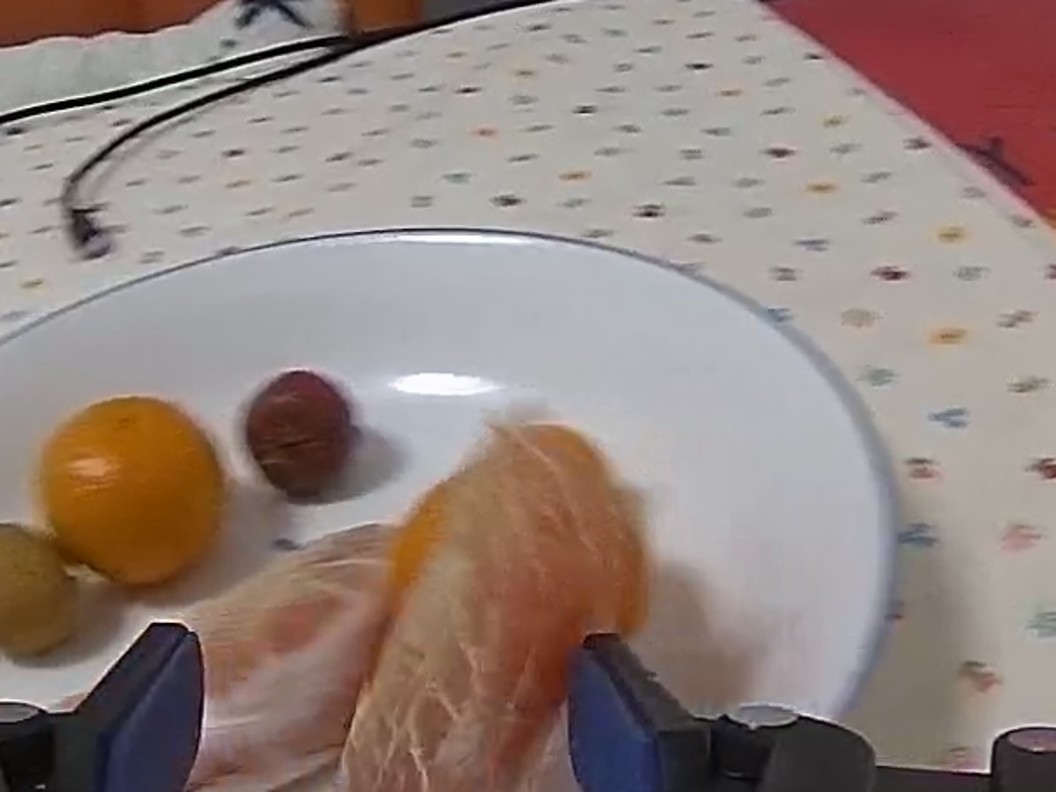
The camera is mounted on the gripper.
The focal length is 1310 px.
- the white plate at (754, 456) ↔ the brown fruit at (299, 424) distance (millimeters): 94
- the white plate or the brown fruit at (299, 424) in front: white plate
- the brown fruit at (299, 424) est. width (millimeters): 24
